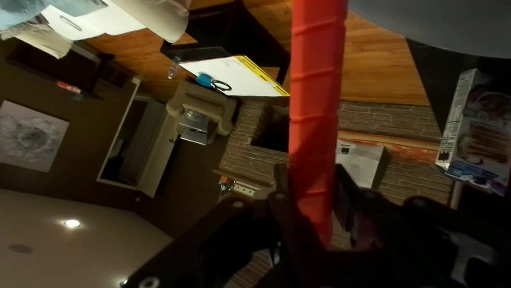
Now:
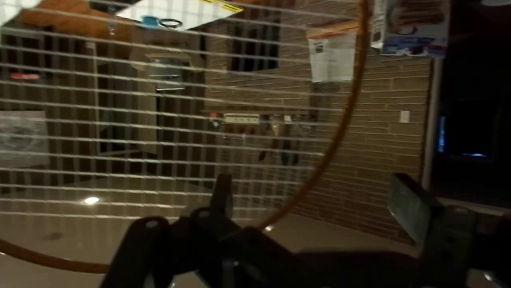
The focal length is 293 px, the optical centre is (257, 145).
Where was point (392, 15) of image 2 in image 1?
[463, 142]
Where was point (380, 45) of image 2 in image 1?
[446, 165]
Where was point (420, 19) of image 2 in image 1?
[487, 154]
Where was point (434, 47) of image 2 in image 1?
[496, 182]
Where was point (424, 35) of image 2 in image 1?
[489, 170]
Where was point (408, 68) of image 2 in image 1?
[425, 195]
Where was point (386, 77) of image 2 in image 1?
[402, 197]
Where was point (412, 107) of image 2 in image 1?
hidden
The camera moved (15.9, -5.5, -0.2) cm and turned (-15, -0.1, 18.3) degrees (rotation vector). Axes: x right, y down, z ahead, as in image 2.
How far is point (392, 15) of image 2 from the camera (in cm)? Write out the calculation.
Match in image 1: (463, 142)
Lens distortion: small
Corrected for the turn = (463, 142) rotated by (15, 0.1, -18.3) degrees = (453, -6)
Shift in x = 453 - 392 = 61 px
Pixels from centre = 453 - 257 = 196 px
Depth = (focal length * move right - pixels from centre * move ahead) / shift = (293 * 15.9 - 196 * (-0.2)) / 61 = (4658.7 - (-39.2)) / 61 = 4697.9 / 61 = 77.0 cm
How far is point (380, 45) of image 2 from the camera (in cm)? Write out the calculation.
Match in image 1: (446, 165)
Lens distortion: small
Corrected for the turn = (446, 165) rotated by (15, 0.1, -18.3) degrees = (439, 25)
Shift in x = 439 - 380 = 59 px
Pixels from centre = 439 - 257 = 182 px
Depth = (focal length * move right - pixels from centre * move ahead) / shift = (293 * 15.9 - 182 * (-0.2)) / 59 = (4658.7 - (-36.4)) / 59 = 4695.1 / 59 = 79.6 cm
